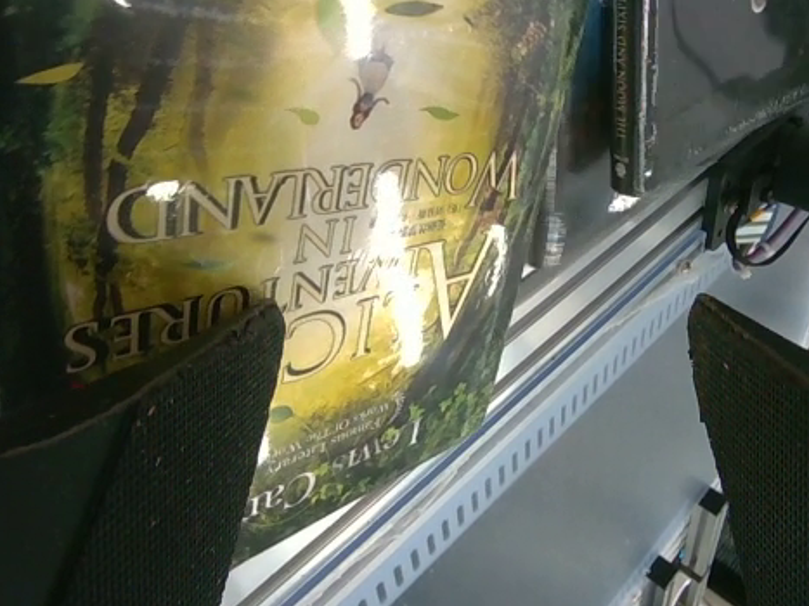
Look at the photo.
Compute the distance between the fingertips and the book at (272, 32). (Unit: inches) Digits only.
2.8
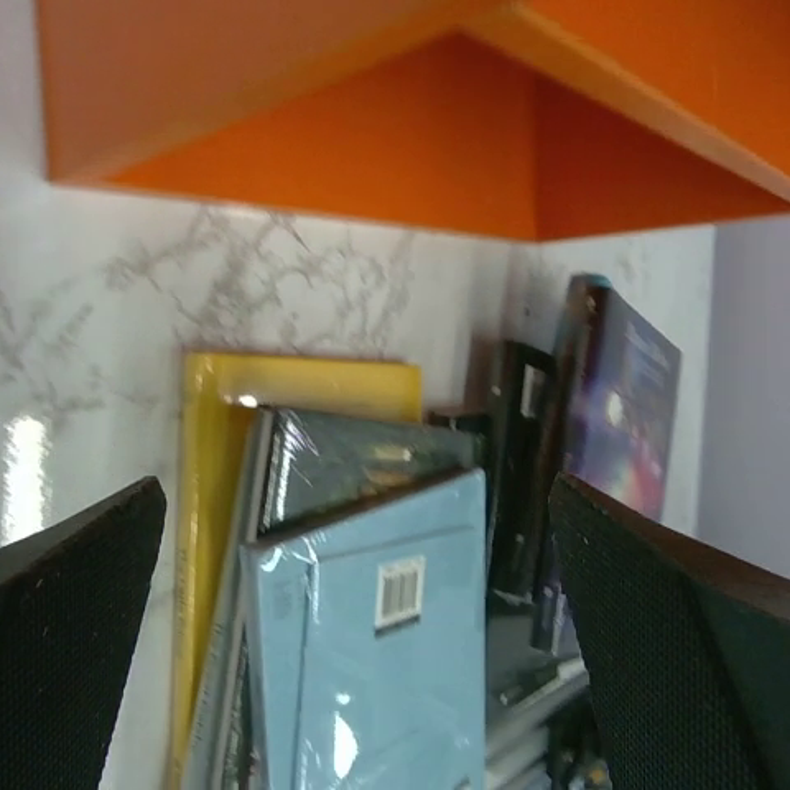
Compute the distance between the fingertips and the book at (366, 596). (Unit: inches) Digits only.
5.8
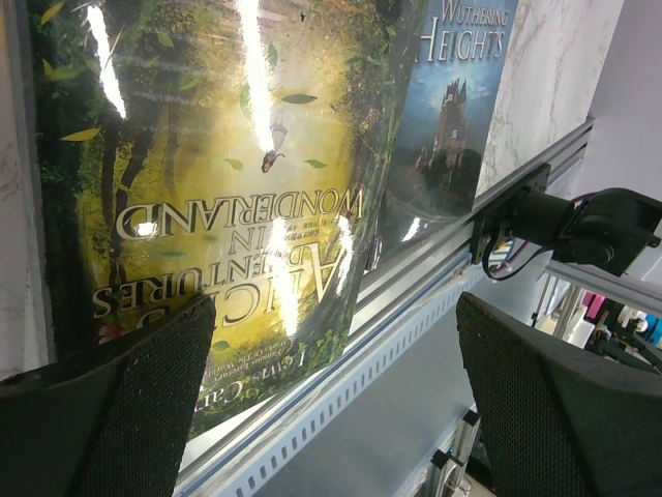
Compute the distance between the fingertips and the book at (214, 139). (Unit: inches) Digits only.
2.7
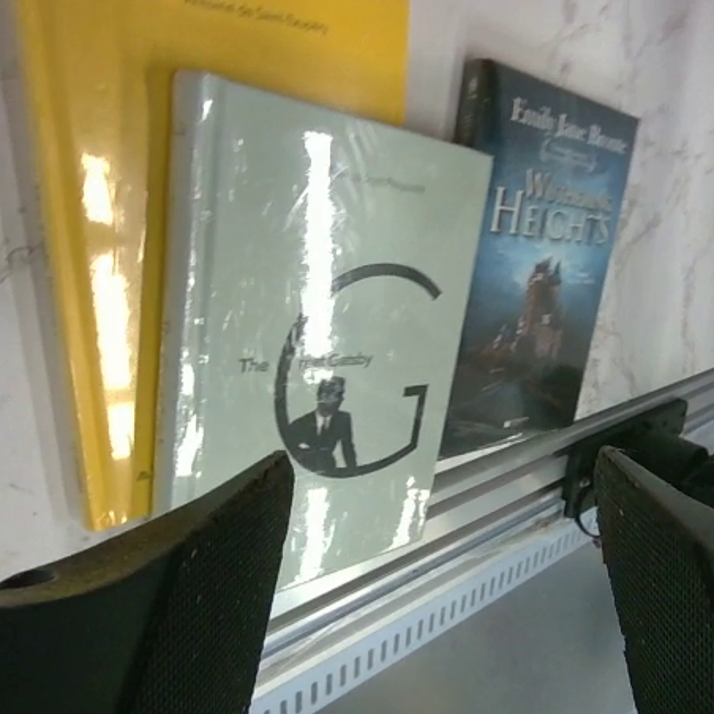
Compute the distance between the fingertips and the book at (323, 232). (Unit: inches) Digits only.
5.3
